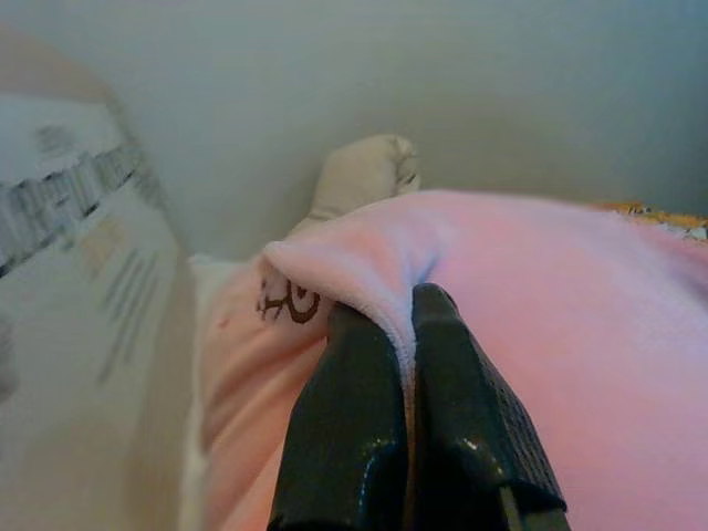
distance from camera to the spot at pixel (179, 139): 85.6 centimetres
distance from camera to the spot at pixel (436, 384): 6.5 centimetres
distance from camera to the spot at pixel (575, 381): 9.5 centimetres
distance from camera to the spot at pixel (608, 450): 8.2 centimetres
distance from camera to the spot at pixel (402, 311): 7.6 centimetres
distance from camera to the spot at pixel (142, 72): 81.8 centimetres
